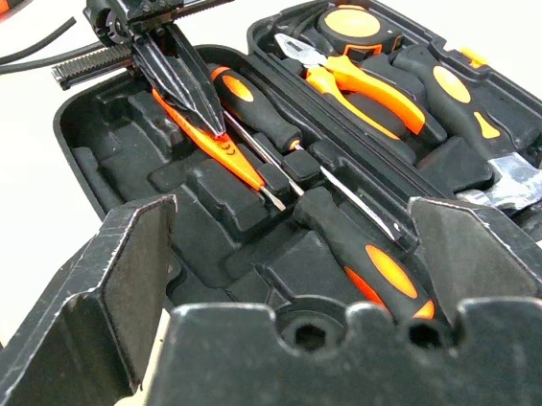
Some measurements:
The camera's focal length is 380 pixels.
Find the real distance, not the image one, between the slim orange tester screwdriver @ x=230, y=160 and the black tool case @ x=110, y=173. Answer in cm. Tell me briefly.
It's about 7.1 centimetres.

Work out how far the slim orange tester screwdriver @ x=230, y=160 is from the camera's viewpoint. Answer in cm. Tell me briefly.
Maybe 21.9 centimetres.

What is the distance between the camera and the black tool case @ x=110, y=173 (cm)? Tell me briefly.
Estimated at 22.1 centimetres.

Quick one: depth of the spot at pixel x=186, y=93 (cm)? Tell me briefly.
It's about 21.9 centimetres away.

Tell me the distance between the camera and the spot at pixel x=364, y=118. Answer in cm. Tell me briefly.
Approximately 24.7 centimetres.

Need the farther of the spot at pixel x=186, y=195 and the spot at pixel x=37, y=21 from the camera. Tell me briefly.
Looks like the spot at pixel x=37, y=21.

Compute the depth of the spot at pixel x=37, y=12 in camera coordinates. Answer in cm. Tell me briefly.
I'd say 32.3 centimetres.

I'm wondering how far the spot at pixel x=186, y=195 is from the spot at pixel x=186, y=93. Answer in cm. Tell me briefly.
Best guess: 5.9 centimetres.

